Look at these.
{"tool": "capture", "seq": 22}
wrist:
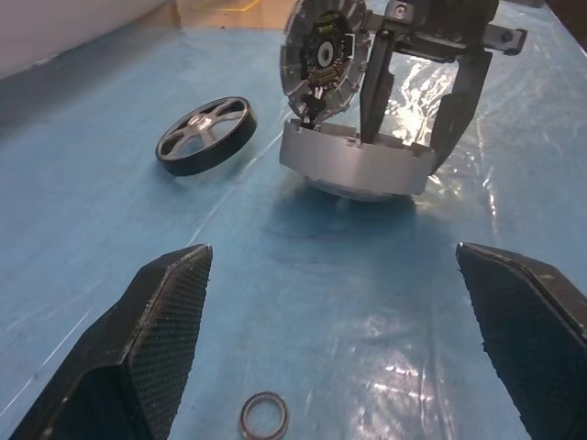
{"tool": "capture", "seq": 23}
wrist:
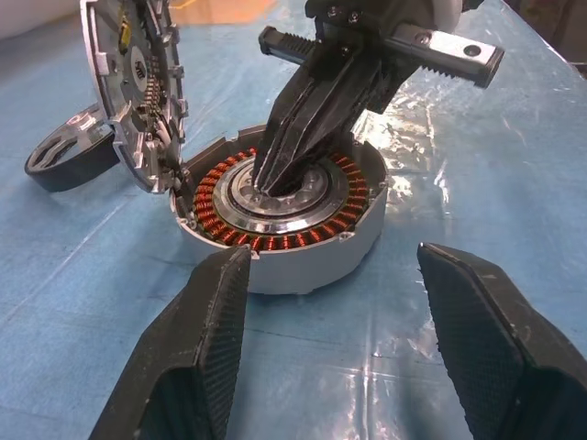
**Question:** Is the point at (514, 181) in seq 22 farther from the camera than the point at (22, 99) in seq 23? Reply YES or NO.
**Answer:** NO

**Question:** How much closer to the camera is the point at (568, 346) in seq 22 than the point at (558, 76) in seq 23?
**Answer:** 22.4 centimeters

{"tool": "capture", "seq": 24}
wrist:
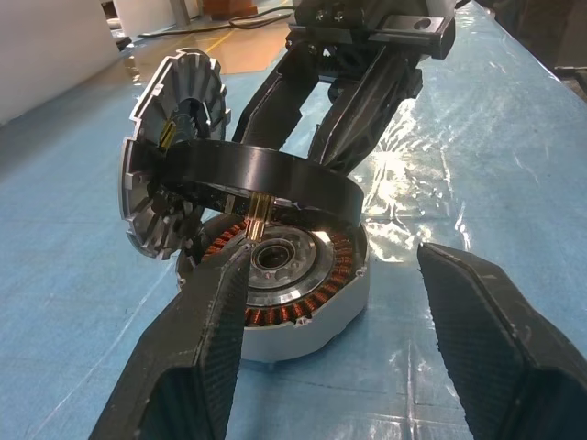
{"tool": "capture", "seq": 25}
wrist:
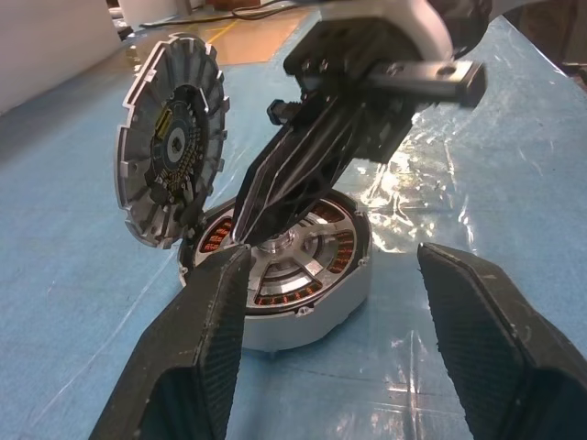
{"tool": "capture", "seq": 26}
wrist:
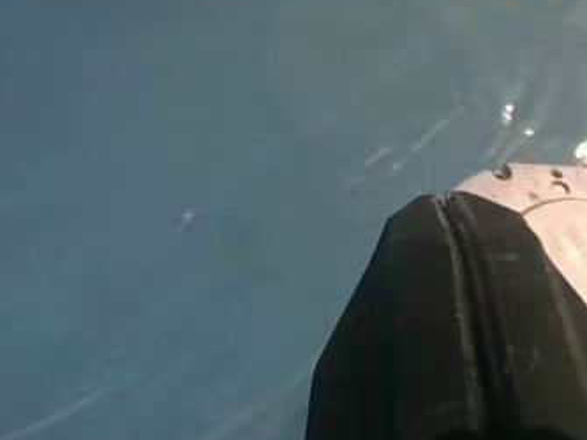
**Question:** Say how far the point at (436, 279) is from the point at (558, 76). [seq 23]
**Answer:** approximately 29.0 centimeters

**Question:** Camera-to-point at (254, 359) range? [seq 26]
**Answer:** approximately 20.1 centimeters

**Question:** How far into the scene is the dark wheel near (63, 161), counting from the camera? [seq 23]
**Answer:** approximately 19.9 centimeters

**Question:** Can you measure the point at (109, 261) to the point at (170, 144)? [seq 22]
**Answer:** approximately 11.7 centimeters

